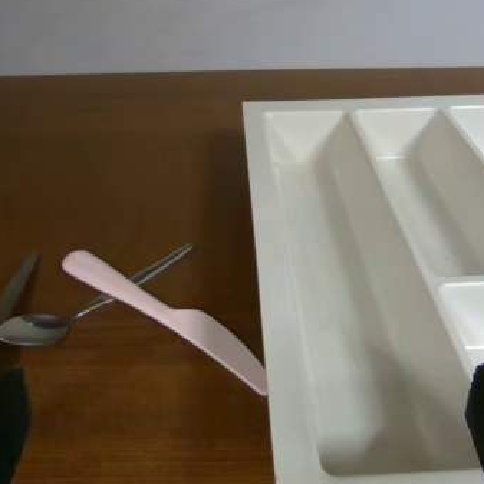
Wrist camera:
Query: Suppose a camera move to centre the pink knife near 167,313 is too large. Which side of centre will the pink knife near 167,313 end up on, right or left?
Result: Right
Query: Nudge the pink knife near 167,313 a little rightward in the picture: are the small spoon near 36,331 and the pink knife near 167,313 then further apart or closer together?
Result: Further apart
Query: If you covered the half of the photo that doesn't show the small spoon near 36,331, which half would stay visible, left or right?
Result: Left
